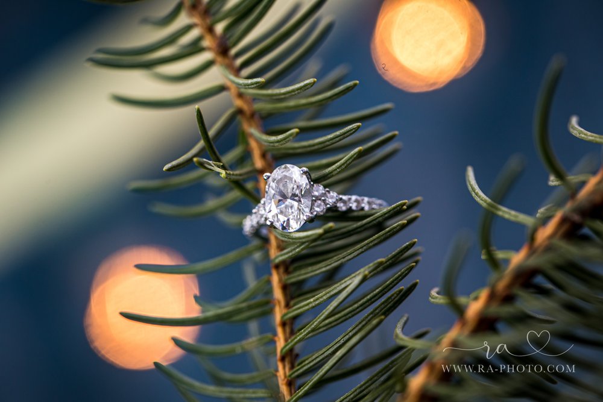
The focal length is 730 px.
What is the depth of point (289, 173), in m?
0.096
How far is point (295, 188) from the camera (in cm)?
9.5
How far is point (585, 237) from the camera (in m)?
0.080
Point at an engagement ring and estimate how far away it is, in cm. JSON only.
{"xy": [299, 201], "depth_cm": 9.5}
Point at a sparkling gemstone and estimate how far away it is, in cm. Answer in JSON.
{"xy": [287, 197], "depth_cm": 9.6}
